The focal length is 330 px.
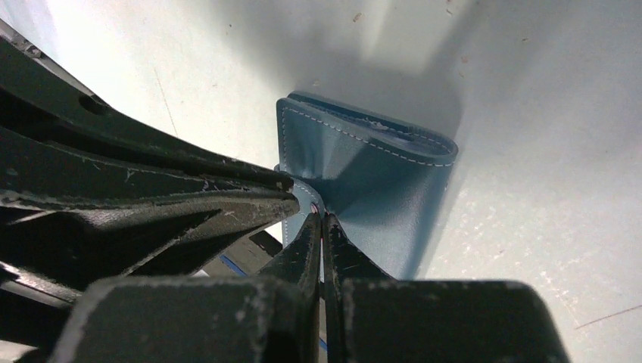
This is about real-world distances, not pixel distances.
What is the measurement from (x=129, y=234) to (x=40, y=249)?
25 mm

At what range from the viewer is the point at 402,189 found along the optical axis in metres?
0.121

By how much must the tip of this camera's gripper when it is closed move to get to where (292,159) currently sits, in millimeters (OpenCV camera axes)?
(-14, -28, 3)

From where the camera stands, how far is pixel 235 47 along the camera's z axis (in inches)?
6.14

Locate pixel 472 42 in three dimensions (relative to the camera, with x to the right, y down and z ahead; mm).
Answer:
(45, -43, 98)

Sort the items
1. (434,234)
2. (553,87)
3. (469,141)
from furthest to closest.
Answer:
(434,234)
(469,141)
(553,87)

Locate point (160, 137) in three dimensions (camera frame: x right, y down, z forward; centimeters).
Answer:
(-5.8, -1.6, 11.5)

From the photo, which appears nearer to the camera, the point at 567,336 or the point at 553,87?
the point at 553,87

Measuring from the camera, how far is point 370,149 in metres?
0.122

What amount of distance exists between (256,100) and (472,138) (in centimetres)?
10.5

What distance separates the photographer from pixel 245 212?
0.130 meters

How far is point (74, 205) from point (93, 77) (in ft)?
0.793

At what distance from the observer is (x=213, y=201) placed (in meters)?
0.114

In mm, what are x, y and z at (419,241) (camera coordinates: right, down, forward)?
(39, 24, 132)

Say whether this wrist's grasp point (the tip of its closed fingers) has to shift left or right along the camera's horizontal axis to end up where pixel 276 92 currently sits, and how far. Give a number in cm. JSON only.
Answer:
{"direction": "left", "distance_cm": 2.2}

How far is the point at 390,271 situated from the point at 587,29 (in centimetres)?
10.9

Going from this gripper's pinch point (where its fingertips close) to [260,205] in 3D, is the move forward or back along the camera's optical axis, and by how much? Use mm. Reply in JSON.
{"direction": "back", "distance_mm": 20}

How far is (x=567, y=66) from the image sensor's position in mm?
88

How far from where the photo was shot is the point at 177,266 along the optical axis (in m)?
0.134

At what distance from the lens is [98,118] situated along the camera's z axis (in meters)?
0.103

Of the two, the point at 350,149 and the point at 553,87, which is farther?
the point at 350,149

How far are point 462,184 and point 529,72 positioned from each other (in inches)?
1.80

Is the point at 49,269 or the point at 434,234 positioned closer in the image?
the point at 49,269

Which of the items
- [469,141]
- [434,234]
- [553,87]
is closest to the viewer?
[553,87]

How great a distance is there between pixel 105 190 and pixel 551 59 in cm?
13.0

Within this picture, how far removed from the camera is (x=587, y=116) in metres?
0.091

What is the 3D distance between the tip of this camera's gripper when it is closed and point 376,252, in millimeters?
28
